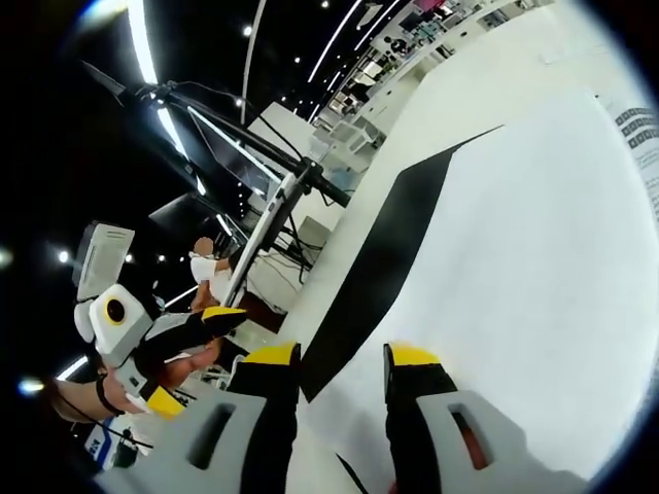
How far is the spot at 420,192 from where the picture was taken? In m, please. Approximately 0.226 metres.
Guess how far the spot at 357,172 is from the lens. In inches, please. The depth is 134.4 inches.
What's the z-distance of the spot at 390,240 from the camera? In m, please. The camera is 0.229 metres from the spot at 390,240.
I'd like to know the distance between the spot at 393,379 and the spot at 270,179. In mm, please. 342 millimetres
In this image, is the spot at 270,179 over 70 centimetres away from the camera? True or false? False.
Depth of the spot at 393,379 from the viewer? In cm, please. Estimated at 7.4 centimetres.
